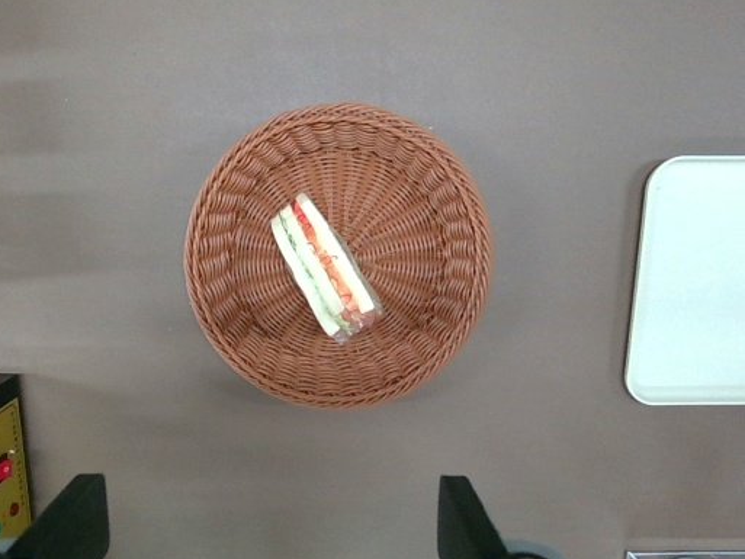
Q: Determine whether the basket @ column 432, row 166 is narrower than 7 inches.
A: Nope
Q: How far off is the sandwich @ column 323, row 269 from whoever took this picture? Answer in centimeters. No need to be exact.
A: 50 centimeters
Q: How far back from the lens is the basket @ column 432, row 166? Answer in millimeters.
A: 530 millimeters
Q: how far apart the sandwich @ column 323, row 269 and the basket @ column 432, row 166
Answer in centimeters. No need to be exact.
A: 15 centimeters
